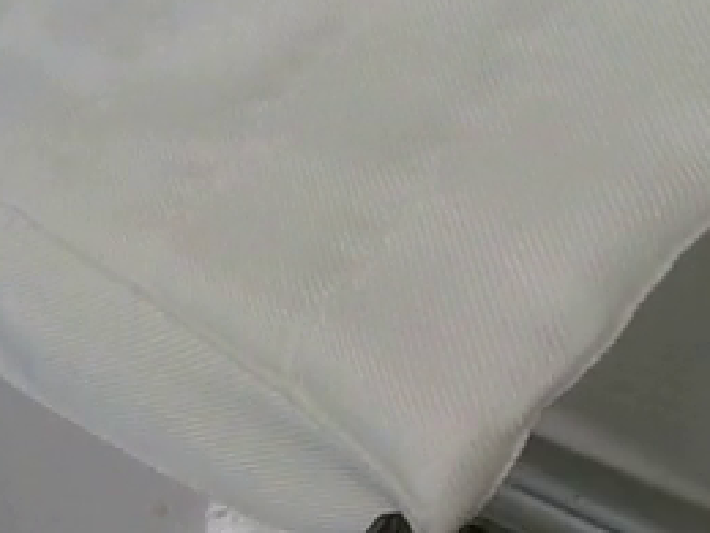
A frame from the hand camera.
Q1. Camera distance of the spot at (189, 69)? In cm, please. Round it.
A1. 24cm.

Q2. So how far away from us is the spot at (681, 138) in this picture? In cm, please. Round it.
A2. 17cm.

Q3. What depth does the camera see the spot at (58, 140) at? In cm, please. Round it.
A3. 26cm.

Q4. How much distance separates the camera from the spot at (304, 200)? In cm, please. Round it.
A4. 21cm.

